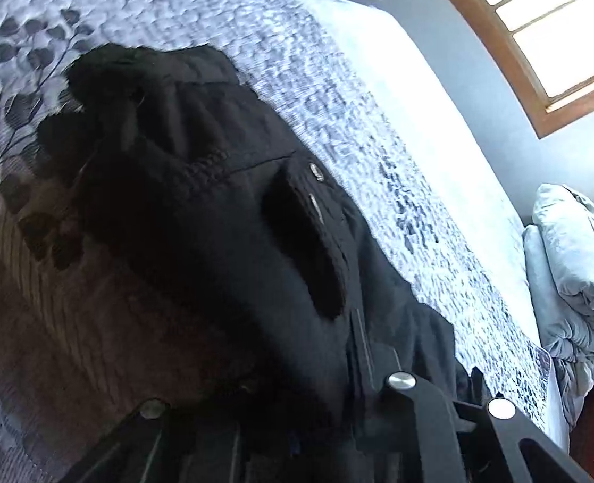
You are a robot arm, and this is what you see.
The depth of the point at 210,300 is 99 millimetres.
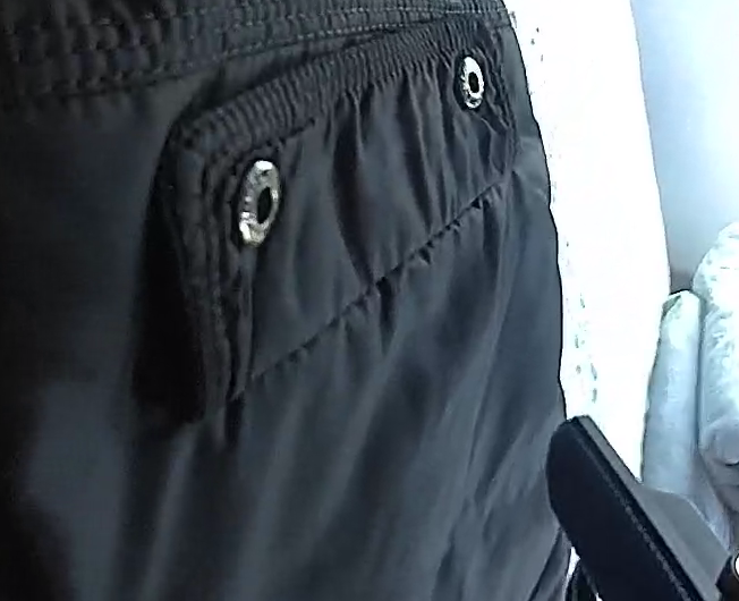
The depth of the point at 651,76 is 1913 millimetres.
